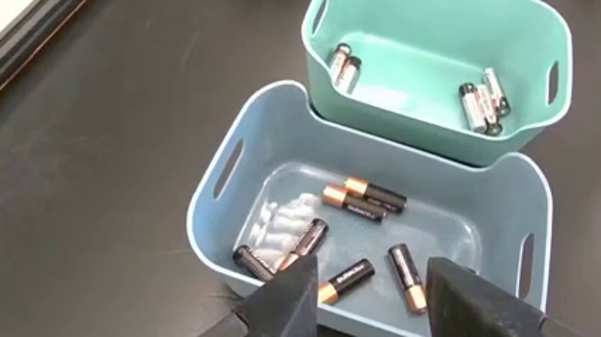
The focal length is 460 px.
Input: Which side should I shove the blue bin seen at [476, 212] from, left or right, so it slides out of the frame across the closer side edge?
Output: left
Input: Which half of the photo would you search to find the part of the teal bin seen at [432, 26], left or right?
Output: right
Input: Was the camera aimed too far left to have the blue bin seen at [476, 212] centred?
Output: yes
